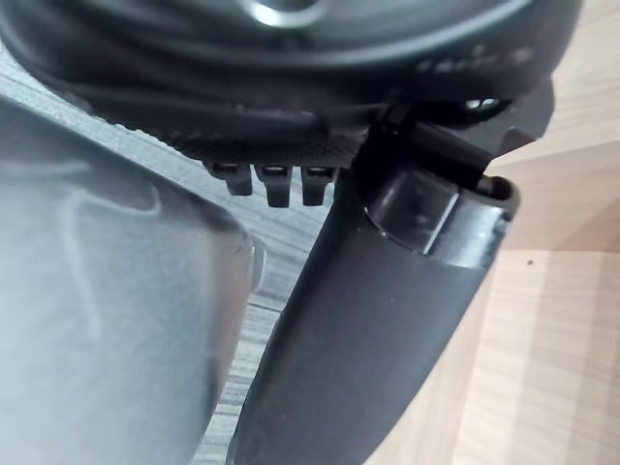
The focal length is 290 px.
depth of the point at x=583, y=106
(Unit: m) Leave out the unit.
0.290
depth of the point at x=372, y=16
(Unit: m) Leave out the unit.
0.037
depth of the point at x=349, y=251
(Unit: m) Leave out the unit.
0.053
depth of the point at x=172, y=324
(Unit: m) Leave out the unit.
0.080
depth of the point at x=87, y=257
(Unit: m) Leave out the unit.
0.065
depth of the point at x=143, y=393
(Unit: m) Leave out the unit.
0.073
